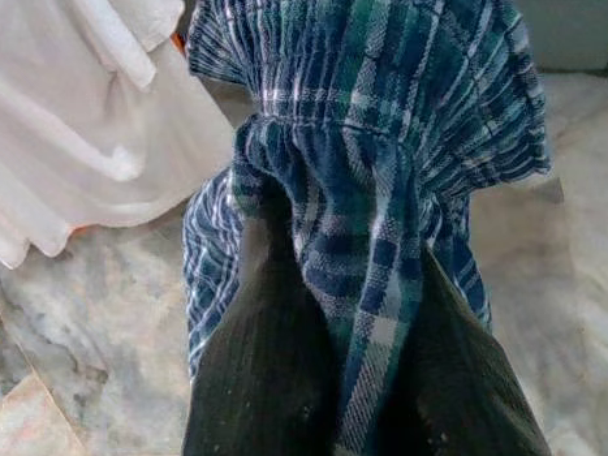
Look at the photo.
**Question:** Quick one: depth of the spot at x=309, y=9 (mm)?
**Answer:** approx. 75 millimeters

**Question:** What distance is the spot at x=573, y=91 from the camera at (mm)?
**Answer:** approx. 989 millimeters

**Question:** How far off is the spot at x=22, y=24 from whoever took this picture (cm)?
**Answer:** approx. 60.3 centimeters

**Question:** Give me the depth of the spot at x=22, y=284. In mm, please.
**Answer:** approx. 999 millimeters

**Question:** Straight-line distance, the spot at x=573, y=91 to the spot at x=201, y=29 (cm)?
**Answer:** approx. 105.8 centimeters

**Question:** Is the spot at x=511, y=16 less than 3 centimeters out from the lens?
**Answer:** no

